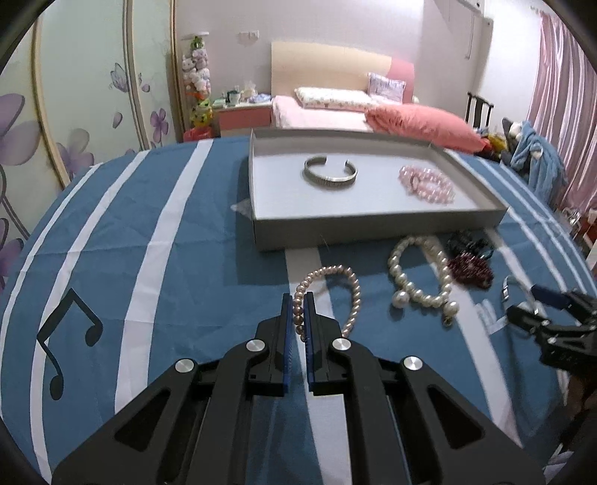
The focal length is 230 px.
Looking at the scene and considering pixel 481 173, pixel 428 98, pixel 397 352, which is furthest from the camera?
pixel 428 98

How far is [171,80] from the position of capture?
139.1 cm

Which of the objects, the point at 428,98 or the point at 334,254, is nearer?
the point at 334,254

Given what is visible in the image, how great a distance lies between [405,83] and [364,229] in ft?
8.226

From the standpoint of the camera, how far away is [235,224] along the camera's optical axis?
0.684 ft

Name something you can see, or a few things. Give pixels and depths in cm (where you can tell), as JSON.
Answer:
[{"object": "pink pearl bracelet", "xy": [328, 295]}, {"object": "tray", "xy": [373, 226], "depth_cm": 18.4}]

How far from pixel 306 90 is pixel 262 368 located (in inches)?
82.14

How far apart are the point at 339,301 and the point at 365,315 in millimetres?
22

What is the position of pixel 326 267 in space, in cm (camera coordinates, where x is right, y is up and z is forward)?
(2.2, -1.9, 17.5)

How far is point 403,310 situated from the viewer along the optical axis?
6.07 inches

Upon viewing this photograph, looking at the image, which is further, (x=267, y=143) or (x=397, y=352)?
(x=267, y=143)

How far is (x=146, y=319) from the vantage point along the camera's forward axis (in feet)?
0.444

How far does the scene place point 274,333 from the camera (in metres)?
0.085

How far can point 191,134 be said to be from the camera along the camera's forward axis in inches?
63.93

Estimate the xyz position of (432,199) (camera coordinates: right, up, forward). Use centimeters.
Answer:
(17.2, 5.5, 25.4)

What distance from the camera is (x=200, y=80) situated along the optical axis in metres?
1.434

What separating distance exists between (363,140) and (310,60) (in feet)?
6.311

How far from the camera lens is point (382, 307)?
156 mm
